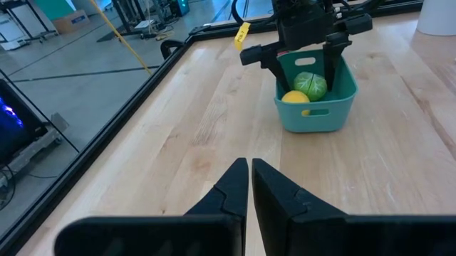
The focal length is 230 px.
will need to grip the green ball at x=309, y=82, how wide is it I'd say 5.2 cm.
